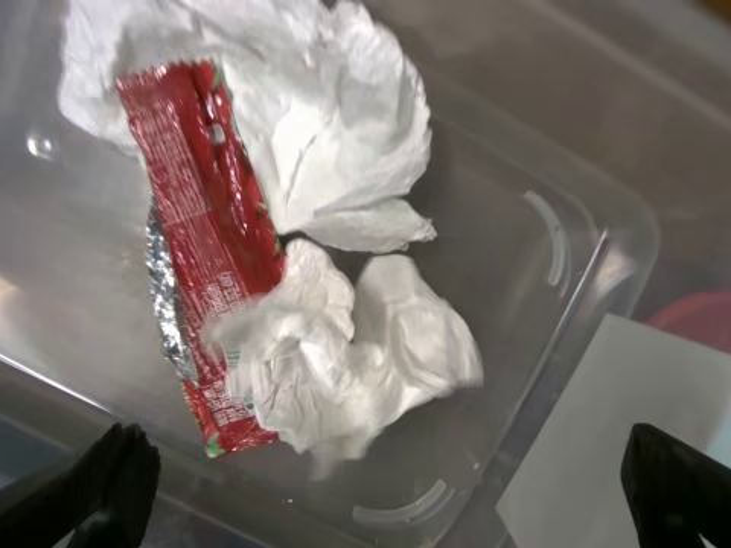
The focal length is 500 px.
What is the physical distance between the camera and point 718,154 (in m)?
0.20

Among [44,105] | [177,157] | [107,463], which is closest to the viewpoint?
[107,463]

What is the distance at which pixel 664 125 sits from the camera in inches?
7.80

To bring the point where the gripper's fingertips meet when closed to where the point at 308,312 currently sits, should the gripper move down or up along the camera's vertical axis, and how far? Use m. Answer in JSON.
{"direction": "up", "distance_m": 0.021}

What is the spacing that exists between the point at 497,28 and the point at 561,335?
12.5cm

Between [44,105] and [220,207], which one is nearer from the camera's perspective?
[220,207]

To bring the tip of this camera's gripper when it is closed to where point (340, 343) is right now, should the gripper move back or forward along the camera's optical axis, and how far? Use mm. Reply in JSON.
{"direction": "forward", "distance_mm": 68}

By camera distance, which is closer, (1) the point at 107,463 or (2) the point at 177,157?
(1) the point at 107,463

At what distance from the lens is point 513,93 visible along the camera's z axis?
0.639 ft

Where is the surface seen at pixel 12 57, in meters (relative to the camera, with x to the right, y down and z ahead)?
(-0.130, -0.080, 0.188)

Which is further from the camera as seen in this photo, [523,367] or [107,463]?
[523,367]

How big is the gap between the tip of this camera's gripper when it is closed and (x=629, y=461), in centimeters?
4.6

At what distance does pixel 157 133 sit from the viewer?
0.16 m

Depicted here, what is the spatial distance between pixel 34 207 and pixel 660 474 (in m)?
0.21

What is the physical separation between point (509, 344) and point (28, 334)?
187 mm

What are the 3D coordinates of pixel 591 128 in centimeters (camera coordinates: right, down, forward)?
(9.3, -6.0, 19.7)

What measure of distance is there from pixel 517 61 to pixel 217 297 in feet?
0.48

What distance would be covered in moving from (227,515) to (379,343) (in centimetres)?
10.0

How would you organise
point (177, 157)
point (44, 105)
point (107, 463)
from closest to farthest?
point (107, 463), point (177, 157), point (44, 105)

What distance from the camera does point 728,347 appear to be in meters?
0.19

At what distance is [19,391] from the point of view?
7.63 inches

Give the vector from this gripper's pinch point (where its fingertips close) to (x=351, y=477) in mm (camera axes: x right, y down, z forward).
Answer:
(-10, 47, 102)

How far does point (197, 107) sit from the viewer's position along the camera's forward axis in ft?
0.53

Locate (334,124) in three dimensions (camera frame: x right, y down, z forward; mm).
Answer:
(-10, -48, 159)

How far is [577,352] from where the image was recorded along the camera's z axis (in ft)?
0.60

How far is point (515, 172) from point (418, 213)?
43mm

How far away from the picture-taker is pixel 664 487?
0.257 feet
